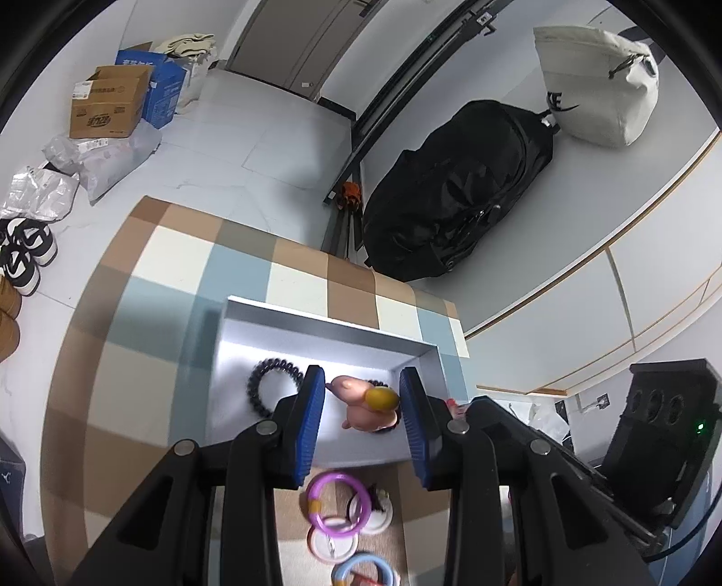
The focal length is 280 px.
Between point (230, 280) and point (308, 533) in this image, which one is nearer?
point (308, 533)

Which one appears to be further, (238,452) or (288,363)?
(288,363)

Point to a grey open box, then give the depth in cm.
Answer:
(325, 326), 19.7 cm

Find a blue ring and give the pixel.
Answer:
(363,570)

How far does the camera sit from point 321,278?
299 mm

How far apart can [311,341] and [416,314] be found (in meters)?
0.183

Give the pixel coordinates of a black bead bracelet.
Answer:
[273, 387]

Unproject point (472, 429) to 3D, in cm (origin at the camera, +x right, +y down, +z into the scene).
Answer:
(3.4, 3.7, 7.3)

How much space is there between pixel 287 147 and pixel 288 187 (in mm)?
367

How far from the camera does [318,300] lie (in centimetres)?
28.2

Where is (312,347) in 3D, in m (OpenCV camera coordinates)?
(-0.039, 0.032, 0.221)

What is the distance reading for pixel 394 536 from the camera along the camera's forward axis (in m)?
0.181

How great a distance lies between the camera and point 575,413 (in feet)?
4.352

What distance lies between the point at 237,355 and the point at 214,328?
0.030 m

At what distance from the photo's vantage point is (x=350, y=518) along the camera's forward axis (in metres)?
0.174

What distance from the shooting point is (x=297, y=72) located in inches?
63.51

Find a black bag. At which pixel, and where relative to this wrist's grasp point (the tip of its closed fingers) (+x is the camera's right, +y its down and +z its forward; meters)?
(456, 198), offset (0.165, -0.223, 0.301)

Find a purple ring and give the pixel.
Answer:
(336, 503)

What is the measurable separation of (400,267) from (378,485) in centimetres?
43.1

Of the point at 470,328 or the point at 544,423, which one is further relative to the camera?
the point at 544,423

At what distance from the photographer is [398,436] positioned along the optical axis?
0.786 ft

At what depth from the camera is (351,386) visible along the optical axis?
130 millimetres
